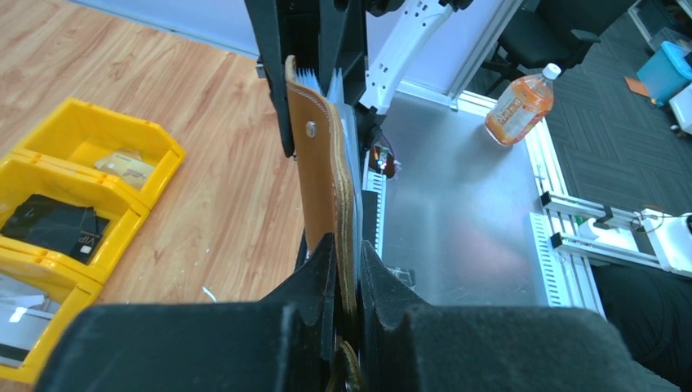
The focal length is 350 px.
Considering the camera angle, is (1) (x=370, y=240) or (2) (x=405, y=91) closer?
(1) (x=370, y=240)

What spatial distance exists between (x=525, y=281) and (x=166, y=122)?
744mm

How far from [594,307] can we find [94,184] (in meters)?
0.89

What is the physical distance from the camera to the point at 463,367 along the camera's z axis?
0.103ft

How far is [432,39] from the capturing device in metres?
0.82

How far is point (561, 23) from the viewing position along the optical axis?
2.15 metres

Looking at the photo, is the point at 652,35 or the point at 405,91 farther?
the point at 652,35

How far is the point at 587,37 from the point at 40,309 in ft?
8.10

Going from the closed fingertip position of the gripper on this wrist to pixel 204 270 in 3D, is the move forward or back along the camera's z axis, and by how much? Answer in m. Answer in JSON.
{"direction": "forward", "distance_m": 0.378}

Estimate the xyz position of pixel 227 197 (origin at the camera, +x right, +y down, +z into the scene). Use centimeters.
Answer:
(-21.4, -0.4, 60.3)

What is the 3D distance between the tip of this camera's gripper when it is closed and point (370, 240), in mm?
487

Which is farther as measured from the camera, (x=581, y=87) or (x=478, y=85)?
(x=581, y=87)

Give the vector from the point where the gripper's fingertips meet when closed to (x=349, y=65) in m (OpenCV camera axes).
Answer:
(-0.001, -0.102, 0.071)

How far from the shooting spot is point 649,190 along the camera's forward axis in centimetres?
248.7

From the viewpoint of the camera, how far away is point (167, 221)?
0.55 m

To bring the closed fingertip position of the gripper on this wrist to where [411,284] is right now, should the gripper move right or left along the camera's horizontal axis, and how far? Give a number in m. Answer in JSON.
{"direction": "right", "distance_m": 0.102}

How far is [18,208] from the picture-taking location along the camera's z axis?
1.621 feet

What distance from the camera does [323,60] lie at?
190 millimetres

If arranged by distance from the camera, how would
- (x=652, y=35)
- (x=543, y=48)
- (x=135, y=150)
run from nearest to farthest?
(x=135, y=150) < (x=543, y=48) < (x=652, y=35)

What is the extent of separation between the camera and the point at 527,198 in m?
0.81

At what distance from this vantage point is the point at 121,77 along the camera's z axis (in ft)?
2.23

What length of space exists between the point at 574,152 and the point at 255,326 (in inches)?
116.13

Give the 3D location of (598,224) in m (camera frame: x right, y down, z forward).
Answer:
(0.567, 0.056, 0.803)

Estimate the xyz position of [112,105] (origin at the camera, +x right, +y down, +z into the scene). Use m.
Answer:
(-0.442, -0.173, 0.641)

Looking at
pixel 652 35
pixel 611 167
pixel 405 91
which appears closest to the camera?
pixel 405 91

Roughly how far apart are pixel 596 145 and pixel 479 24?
240.0 cm

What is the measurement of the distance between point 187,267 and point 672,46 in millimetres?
4517
